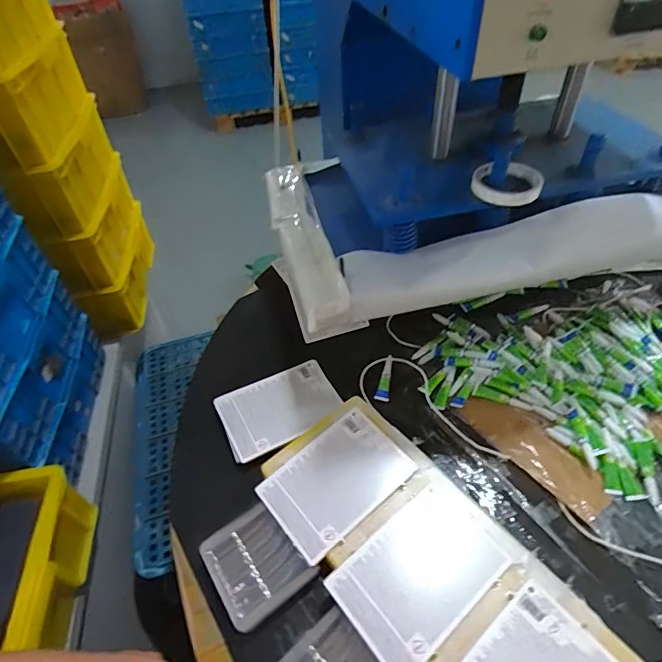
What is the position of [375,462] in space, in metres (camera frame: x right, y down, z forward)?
(0.055, 0.164, 0.549)

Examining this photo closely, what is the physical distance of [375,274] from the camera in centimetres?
59.6

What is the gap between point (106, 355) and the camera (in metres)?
1.039

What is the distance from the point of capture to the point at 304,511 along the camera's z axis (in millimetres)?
519

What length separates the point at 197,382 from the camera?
28.06 inches

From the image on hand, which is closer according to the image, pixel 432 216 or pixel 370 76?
pixel 432 216

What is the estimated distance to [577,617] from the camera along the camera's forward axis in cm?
43.5

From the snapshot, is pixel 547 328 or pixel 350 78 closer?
pixel 547 328

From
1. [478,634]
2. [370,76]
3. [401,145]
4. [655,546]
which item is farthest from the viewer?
[370,76]

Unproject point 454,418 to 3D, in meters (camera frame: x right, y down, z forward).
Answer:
(0.177, 0.125, 0.628)

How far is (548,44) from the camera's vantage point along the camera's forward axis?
41.2cm

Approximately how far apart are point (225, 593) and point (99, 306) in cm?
71.4

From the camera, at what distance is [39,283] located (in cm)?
78.1

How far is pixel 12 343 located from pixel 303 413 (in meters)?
0.462

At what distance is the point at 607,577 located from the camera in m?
0.488

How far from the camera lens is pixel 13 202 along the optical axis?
0.790m

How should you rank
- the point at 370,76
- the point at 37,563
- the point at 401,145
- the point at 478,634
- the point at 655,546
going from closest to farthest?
the point at 478,634 < the point at 655,546 < the point at 37,563 < the point at 401,145 < the point at 370,76

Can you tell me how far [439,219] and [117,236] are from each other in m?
0.767

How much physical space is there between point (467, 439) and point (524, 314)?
26.5 centimetres

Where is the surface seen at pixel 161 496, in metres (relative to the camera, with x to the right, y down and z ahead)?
(-0.357, 0.348, 0.925)

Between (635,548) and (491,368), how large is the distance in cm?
27.1

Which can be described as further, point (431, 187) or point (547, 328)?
point (547, 328)

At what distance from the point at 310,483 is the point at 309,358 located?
22.7 centimetres
